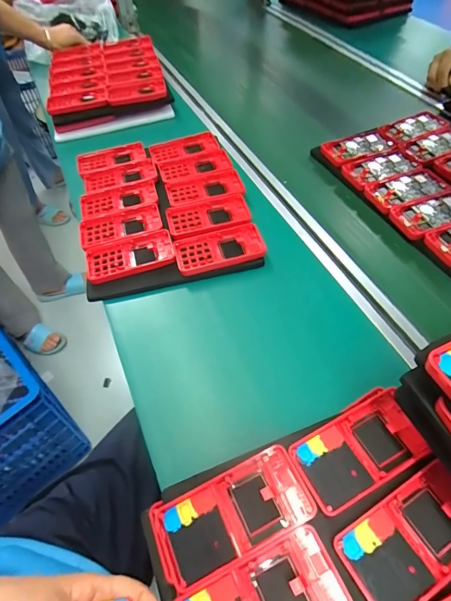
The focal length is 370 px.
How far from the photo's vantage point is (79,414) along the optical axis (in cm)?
133.5

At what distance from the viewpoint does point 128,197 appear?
2.061 feet

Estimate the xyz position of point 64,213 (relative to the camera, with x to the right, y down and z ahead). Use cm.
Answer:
(-80.1, -43.2, 186.0)

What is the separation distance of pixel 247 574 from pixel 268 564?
18mm

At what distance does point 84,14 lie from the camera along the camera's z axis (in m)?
1.200

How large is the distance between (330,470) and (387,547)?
65mm

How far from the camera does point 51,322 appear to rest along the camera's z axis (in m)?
1.439

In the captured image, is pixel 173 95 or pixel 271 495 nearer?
pixel 271 495

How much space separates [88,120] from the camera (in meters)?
0.801

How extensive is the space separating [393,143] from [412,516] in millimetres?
640

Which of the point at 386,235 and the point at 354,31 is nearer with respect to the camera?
the point at 386,235

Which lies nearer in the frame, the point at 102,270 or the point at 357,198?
the point at 102,270

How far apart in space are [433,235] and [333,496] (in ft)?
1.325

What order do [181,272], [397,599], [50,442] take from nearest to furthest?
1. [397,599]
2. [181,272]
3. [50,442]

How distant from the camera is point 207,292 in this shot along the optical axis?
0.532 metres

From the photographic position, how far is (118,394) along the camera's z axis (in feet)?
4.478

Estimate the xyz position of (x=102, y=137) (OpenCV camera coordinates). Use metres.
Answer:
(-0.276, -0.365, 0.836)

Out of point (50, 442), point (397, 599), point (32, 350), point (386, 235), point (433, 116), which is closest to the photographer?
point (397, 599)

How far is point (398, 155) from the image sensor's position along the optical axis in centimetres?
67.6

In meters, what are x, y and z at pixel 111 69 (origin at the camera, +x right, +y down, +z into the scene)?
(-0.283, -0.572, 0.923)

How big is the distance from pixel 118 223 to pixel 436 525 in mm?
543

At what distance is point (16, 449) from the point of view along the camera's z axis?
0.893m

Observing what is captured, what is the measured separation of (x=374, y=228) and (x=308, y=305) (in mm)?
169
